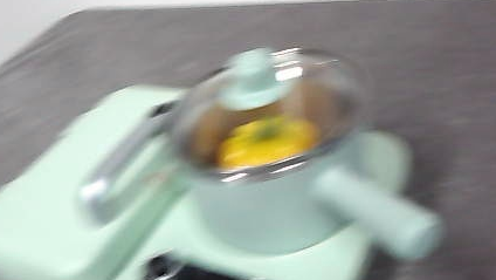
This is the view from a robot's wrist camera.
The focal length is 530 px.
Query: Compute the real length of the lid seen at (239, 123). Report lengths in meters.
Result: ~0.16 meters
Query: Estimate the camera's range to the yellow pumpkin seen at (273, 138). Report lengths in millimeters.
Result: ~443 millimeters
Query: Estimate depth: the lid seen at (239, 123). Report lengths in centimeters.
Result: ~47 centimeters
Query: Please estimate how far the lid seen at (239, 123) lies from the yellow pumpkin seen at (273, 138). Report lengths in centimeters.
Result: ~4 centimeters
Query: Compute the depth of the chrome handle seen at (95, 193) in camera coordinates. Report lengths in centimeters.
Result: ~44 centimeters
